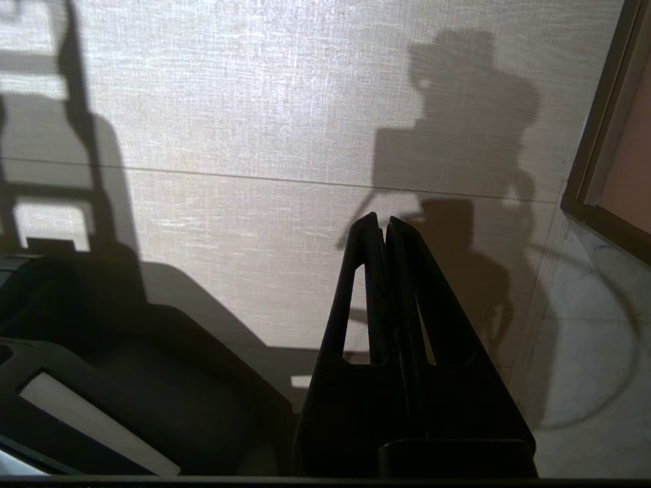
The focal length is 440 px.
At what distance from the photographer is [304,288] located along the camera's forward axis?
473mm

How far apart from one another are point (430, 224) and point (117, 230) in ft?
1.041

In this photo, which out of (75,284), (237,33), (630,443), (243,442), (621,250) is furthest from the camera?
(630,443)

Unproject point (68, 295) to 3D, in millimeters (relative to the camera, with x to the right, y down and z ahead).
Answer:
(-257, 52, 459)

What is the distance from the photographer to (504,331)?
47.2cm

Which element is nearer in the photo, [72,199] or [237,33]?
[237,33]

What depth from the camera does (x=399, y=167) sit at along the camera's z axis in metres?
0.415

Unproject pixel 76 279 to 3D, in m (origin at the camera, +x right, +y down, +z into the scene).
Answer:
(-0.261, 0.037, 0.482)

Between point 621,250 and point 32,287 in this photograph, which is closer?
point 621,250

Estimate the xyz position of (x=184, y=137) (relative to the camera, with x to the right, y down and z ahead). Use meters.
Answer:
(-0.130, -0.100, 0.422)

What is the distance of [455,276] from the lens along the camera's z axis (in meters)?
0.452

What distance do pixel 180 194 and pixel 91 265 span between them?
0.435ft

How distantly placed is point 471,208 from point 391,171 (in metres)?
0.087

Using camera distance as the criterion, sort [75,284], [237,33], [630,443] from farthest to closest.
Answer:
1. [630,443]
2. [75,284]
3. [237,33]

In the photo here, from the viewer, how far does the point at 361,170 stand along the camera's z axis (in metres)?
0.420

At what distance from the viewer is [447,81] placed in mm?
384

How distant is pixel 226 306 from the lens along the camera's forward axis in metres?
0.489

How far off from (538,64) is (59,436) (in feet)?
1.471

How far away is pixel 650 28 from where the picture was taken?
1.054 ft

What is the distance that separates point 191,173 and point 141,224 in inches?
3.10

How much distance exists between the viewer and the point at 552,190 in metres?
0.411

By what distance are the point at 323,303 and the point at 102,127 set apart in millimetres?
275

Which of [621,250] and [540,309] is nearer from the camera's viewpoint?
[621,250]
